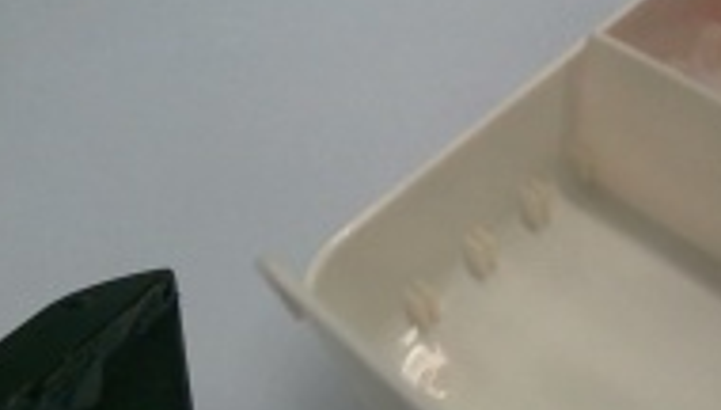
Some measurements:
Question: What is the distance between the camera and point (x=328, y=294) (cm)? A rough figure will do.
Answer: That's 22 centimeters.

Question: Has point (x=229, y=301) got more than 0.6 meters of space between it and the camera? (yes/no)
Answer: No.

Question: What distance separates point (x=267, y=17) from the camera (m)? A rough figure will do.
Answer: 0.37 meters or so.

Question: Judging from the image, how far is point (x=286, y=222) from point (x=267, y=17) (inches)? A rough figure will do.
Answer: Around 5 inches.

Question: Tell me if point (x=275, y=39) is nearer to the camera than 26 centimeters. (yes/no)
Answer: No.

